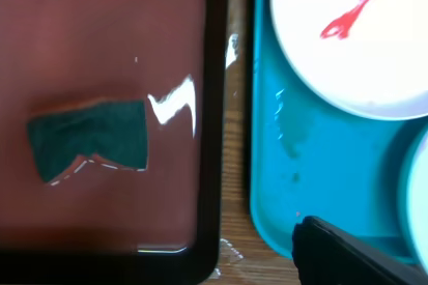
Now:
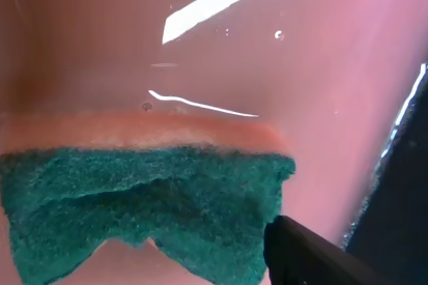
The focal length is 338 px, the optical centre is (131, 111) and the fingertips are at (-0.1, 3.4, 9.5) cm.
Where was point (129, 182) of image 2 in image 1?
[78, 119]
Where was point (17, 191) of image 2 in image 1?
[34, 132]
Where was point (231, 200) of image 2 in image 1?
[123, 121]
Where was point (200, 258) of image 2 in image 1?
[114, 150]
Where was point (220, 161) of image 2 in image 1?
[115, 105]
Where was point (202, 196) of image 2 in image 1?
[110, 120]
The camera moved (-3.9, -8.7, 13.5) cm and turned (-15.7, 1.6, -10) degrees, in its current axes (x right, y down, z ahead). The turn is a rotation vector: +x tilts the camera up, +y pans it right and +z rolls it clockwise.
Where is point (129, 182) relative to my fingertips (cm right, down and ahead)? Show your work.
In image 1: (78, 119)
Lens distortion: small
With the camera's turn undone = (78, 119) rotated by (15.7, -1.6, 10) degrees = (74, 14)
Disparity in y = 14 − 182 = -168 px
Pixels from centre = 14 − 111 = -97 px
Depth = (focal length × move down − pixels from centre × move ahead) ÷ disparity = (338 × (-8.7) − (-97) × 13.5) ÷ (-168) = (-2940.6 − (-1309.5)) ÷ (-168) = -1631.1 ÷ (-168) = 9.7 cm
Right of the camera = (x − centre x) × depth ÷ focal length = (129 − 131) × 9.7 ÷ 338 = -0.1 cm
Down from the camera = (y − centre y) × depth ÷ focal length = (182 − 111) × 9.7 ÷ 338 = 2.0 cm
From the fingertips = (right, down, depth) − fingertips = (-0.1, 2.0, 9.7) − (-0.1, 3.4, 9.5) = (0.0, -1.4, 0.2) cm
Between the fingers? maybe
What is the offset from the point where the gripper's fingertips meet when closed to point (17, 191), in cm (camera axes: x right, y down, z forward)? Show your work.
In image 1: (34, 132)
Lens distortion: small
With the camera's turn undone = (34, 132) rotated by (15.7, -1.6, 10) degrees = (27, 20)
Disparity in y = 20 − 191 = -171 px
Pixels from centre = 20 − 111 = -91 px
Depth = (focal length × move down − pixels from centre × move ahead) ÷ disparity = (338 × (-8.7) − (-91) × 13.5) ÷ (-171) = (-2940.6 − (-1228.5)) ÷ (-171) = -1712.1 ÷ (-171) = 10.0 cm
Right of the camera = (x − centre x) × depth ÷ focal length = (17 − 131) × 10.0 ÷ 338 = -3.4 cm
Down from the camera = (y − centre y) × depth ÷ focal length = (191 − 111) × 10.0 ÷ 338 = 2.4 cm
From the fingertips = (right, down, depth) − fingertips = (-3.4, 2.4, 10.0) − (-0.1, 3.4, 9.5) = (-3.3, -1.0, 0.5) cm
Between the fingers? maybe
